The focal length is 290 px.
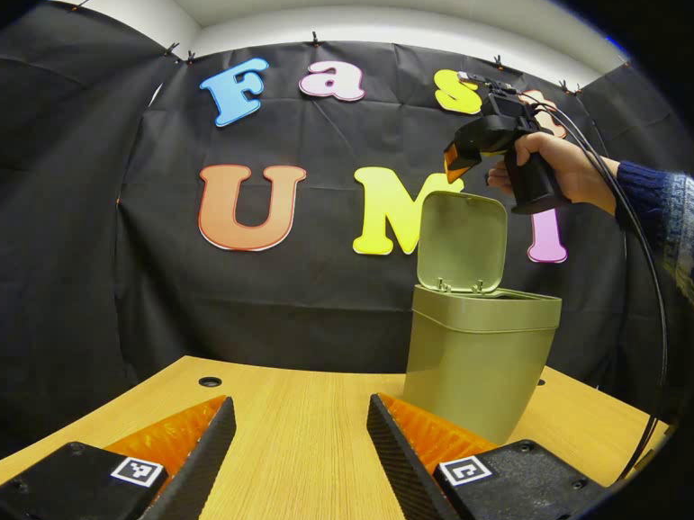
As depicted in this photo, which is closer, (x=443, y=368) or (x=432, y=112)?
(x=443, y=368)

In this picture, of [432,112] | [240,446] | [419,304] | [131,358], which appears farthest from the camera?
[432,112]

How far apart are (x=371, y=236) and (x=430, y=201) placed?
0.32 metres

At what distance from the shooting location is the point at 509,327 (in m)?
0.29

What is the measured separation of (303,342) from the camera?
2.373ft

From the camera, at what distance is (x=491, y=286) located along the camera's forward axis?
487 mm

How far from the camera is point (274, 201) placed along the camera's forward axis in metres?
0.75

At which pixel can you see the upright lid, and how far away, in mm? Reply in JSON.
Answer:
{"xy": [463, 241], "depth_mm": 485}

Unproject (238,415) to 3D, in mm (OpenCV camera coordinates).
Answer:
(-164, 276, 365)

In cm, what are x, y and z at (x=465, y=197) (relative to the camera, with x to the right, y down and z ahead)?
(21.4, -12.8, 47.4)

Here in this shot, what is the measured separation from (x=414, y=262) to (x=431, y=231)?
323 millimetres

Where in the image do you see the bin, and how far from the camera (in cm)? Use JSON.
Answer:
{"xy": [481, 358], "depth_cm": 29.1}

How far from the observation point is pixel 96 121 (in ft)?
1.62

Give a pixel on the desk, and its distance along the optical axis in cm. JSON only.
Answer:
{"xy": [292, 403], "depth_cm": 43.3}

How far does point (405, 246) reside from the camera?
80.1 cm

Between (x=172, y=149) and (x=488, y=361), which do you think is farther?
(x=172, y=149)

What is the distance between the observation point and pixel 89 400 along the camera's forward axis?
0.42 meters

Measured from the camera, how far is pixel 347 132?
820 millimetres

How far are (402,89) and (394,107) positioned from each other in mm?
113

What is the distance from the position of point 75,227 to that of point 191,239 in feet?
1.10
